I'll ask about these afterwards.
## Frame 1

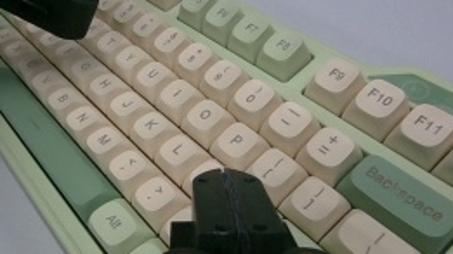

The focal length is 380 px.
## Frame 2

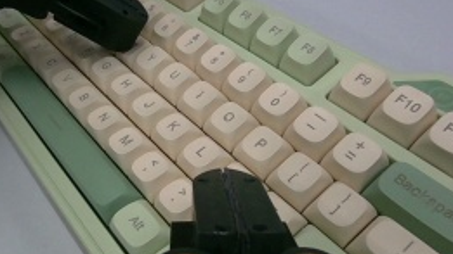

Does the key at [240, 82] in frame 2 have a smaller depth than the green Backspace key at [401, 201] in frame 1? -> no
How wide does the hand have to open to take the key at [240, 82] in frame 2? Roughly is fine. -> 2 cm
